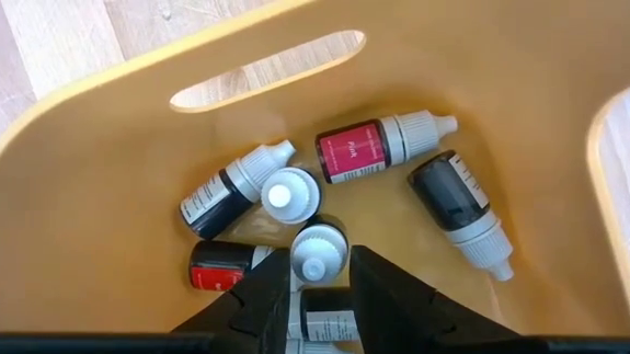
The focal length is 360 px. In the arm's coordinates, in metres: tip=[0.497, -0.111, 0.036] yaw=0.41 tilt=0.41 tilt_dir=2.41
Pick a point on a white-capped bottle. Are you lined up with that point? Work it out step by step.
White-capped bottle: pixel (228, 195)
Going straight down, the gripper lands at: (324, 262)
Error right in the picture ≈ -0.036 m
Error up in the picture ≈ 0.021 m
Picture right, in the arm's axes = (cos(yaw), sin(yaw)) = (cos(0.41), sin(0.41)) = (0.917, 0.399)
Picture up, in the arm's axes = (-sin(yaw), cos(yaw)) = (-0.399, 0.917)
Move = error right × picture right + error up × picture up = -0.036 × (0.917, 0.399) + 0.021 × (-0.399, 0.917) = (-0.041, 0.005) m
New position = tip + move = (0.497, -0.111) + (-0.041, 0.005) = (0.456, -0.106) m
Length of the move = √((-0.041)² + 0.005²) = 0.041 m
Lined up (within 0.02 m)? 0.041 ≥ 0.02, so no
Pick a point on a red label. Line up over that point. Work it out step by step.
Red label: pixel (352, 148)
Going straight down, the gripper lands at: (324, 262)
Error right in the picture ≈ 0.008 m
Error up in the picture ≈ 0.037 m
Picture right, in the arm's axes = (cos(yaw), sin(yaw)) = (cos(0.41), sin(0.41)) = (0.917, 0.399)
Picture up, in the arm's axes = (-sin(yaw), cos(yaw)) = (-0.399, 0.917)
Move = error right × picture right + error up × picture up = 0.008 × (0.917, 0.399) + 0.037 × (-0.399, 0.917) = (-0.007, 0.037) m
New position = tip + move = (0.497, -0.111) + (-0.007, 0.037) = (0.490, -0.074) m
Length of the move = √((-0.007)² + 0.037²) = 0.038 m
Lined up already (within 0.02 m)? 0.038 ≥ 0.02, so no
